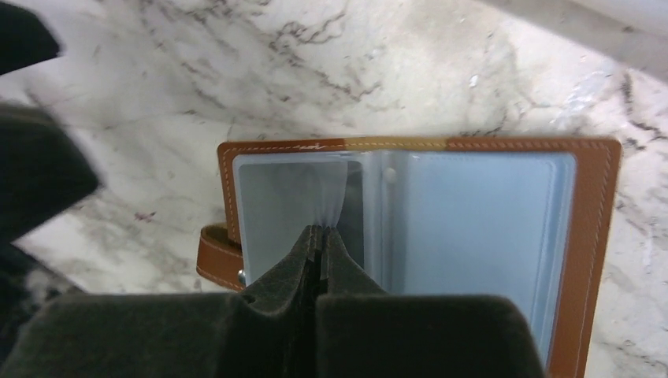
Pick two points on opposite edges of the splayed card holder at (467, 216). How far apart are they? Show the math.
Physical size ≈ 16.4 cm
Opposite edges: (225, 196), (602, 261)
Size in the image = √((602 − 225)² + (261 − 196)²) = 383 px
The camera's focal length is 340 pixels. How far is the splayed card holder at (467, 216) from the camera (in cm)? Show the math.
Distance = focal length × physical size / size in the image = 340 × 16.4 / 383 = 14.6 cm
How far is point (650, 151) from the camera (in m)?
0.13
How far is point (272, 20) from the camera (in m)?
0.15
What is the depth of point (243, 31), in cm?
15.1
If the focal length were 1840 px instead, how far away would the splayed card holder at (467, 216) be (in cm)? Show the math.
Distance = focal length × physical size / size in the image = 1840 × 16.4 / 383 = 78.8 cm
